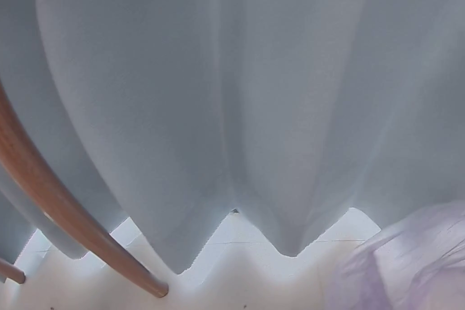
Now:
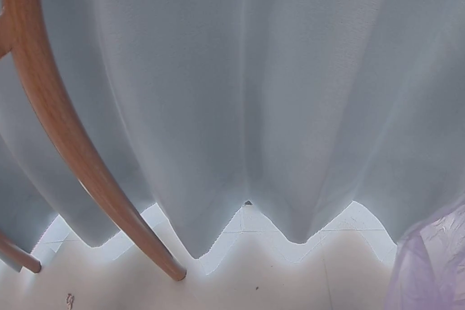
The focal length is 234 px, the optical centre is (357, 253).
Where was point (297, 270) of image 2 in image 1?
[289, 286]
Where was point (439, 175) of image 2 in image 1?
[448, 181]
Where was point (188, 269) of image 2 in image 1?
[170, 285]
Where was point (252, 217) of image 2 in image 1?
[240, 226]
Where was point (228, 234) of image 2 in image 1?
[215, 245]
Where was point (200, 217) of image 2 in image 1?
[179, 230]
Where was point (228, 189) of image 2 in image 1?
[211, 197]
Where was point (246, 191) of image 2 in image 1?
[232, 198]
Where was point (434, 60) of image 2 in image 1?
[443, 48]
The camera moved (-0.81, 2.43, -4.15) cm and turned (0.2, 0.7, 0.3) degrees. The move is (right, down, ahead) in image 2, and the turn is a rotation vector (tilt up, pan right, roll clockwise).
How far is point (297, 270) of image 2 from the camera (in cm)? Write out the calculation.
Match in image 1: (289, 286)
Lens distortion: small
Corrected for the turn = (289, 286) rotated by (-0.2, -0.7, -0.3) degrees = (286, 287)
Disparity in y = 287 - 270 = 17 px
Pixels from centre = 287 - 253 = 34 px
Depth = (focal length * move down - pixels from centre * move ahead) / disparity = (234 * 2.43 - 34 * (-4.15)) / 17 = (568.62 - (-141.1)) / 17 = 709.72 / 17 = 41.7 cm
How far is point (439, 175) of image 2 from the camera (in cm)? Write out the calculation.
Match in image 1: (448, 181)
Lens distortion: too large to triangulate
Depth by eye ≈ 34.1 cm
